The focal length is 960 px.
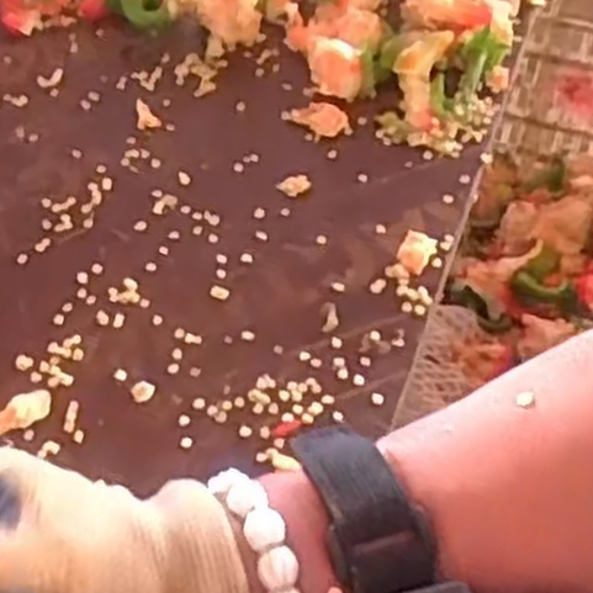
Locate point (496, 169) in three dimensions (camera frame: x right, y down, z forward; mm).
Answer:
(193, -124, 955)

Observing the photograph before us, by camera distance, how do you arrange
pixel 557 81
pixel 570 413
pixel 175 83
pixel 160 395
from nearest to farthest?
1. pixel 570 413
2. pixel 160 395
3. pixel 175 83
4. pixel 557 81

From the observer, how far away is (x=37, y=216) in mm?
453

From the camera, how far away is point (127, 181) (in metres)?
0.467

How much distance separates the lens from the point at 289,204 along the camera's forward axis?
46.0 centimetres

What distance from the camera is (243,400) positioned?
15.62 inches

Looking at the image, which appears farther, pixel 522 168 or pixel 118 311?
pixel 522 168

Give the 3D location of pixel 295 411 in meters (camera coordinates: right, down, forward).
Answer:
(-0.001, 0.045, 0.394)

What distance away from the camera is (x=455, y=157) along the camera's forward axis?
477 millimetres

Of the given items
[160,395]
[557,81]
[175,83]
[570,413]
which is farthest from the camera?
[557,81]

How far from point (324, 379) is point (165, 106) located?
0.595 feet

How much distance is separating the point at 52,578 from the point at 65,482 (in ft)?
0.124

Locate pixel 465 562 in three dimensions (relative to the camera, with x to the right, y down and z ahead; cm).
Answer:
(4.5, 7.1, 27.6)

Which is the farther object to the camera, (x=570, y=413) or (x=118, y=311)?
(x=118, y=311)

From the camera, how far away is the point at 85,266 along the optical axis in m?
0.434

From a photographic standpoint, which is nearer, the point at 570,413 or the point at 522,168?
the point at 570,413

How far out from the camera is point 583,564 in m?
0.281

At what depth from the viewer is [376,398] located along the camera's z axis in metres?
0.399

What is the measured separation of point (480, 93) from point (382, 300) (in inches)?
5.59

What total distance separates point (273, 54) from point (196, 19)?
0.047 m

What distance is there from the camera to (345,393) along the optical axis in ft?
1.313

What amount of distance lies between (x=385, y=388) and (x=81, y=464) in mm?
125

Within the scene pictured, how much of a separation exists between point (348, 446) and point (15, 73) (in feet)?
1.069
